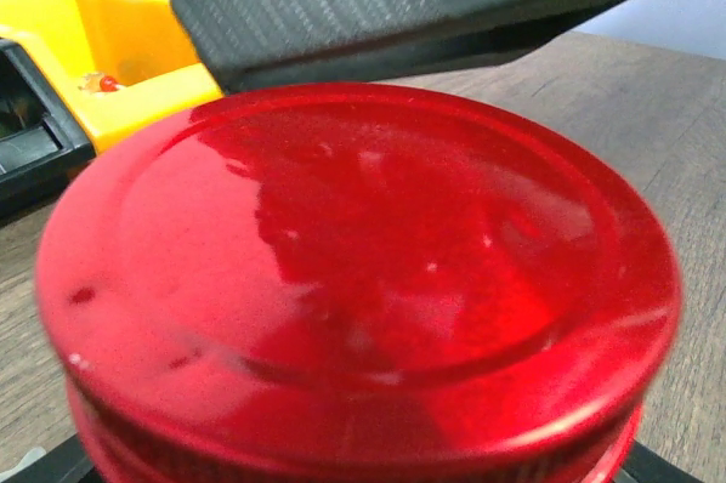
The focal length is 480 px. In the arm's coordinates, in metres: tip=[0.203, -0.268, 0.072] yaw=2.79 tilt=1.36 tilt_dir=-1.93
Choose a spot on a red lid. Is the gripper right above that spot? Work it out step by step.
Red lid: pixel (322, 295)
Where the gripper would land: (345, 405)
Gap right in the picture ≈ -0.004 m
Gap up in the picture ≈ -0.023 m, ignoring height (the point only appears above the landing spot because of the viewpoint)
Picture right, in the arm's axes = (cos(yaw), sin(yaw)) = (cos(2.79), sin(2.79)) = (-0.939, 0.344)
Picture up, in the arm's axes = (-sin(yaw), cos(yaw)) = (-0.344, -0.939)
Move = gap right × picture right + gap up × picture up = -0.004 × (-0.939, 0.344) + (-0.023) × (-0.344, -0.939) = (0.012, 0.020) m
Goal = tip + move = (0.203, -0.268) + (0.012, 0.020) = (0.215, -0.248) m
Distance to move = √(0.012² + 0.020²) = 0.023 m
Lined up (within 0.02 m)? 0.023 ≥ 0.02, so no
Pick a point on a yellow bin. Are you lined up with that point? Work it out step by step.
Yellow bin: pixel (77, 28)
Where the gripper would land: (345, 405)
Gap right in the picture ≈ -0.220 m
Gap up in the picture ≈ 0.359 m
Picture right, in the arm's axes = (cos(yaw), sin(yaw)) = (cos(2.79), sin(2.79)) = (-0.939, 0.344)
Picture up, in the arm's axes = (-sin(yaw), cos(yaw)) = (-0.344, -0.939)
Move = gap right × picture right + gap up × picture up = -0.220 × (-0.939, 0.344) + 0.359 × (-0.344, -0.939) = (0.083, -0.413) m
Goal = tip + move = (0.203, -0.268) + (0.083, -0.413) = (0.286, -0.681) m
Distance to move = √(0.083² + (-0.413)²) = 0.421 m
Lined up (within 0.02 m)? 0.421 ≥ 0.02, so no
